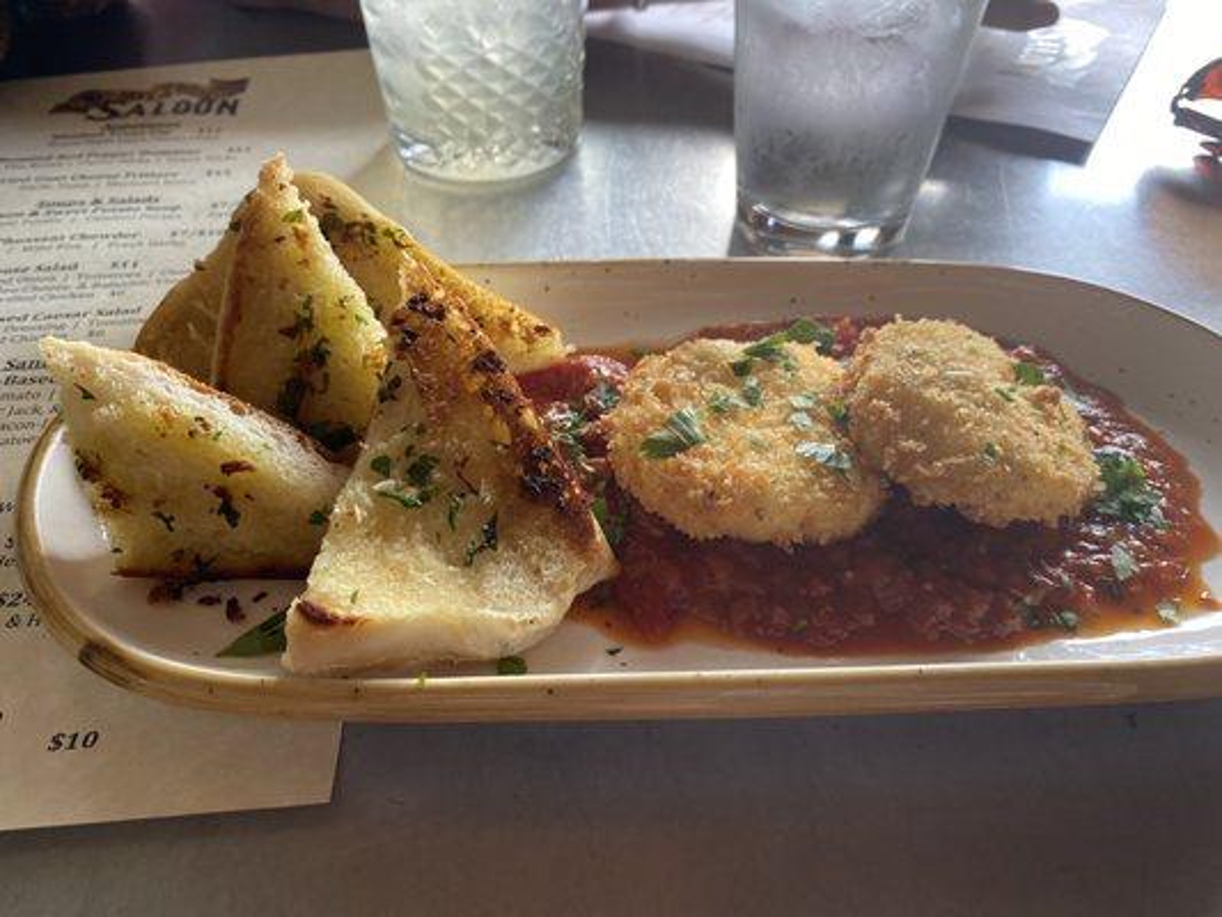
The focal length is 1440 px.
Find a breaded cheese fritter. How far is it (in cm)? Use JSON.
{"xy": [741, 445], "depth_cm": 35.1}
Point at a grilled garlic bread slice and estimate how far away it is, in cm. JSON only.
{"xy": [445, 519], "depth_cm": 32.6}
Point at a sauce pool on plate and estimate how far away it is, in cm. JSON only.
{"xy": [906, 544], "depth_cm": 34.4}
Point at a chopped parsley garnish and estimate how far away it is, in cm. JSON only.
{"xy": [778, 345], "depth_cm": 37.7}
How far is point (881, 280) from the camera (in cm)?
40.7
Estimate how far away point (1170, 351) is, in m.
0.385
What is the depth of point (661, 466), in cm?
34.4
